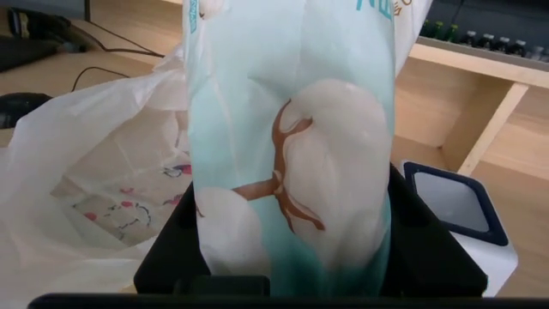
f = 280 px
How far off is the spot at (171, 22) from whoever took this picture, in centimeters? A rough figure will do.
The depth is 64 centimeters.
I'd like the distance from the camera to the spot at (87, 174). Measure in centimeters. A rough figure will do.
Close to 31 centimeters.
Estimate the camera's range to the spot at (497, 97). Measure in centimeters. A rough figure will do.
I'd say 40 centimeters.
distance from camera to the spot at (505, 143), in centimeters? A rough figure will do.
48 centimeters or so.
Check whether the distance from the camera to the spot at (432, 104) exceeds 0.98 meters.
no
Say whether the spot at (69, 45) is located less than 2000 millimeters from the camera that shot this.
yes
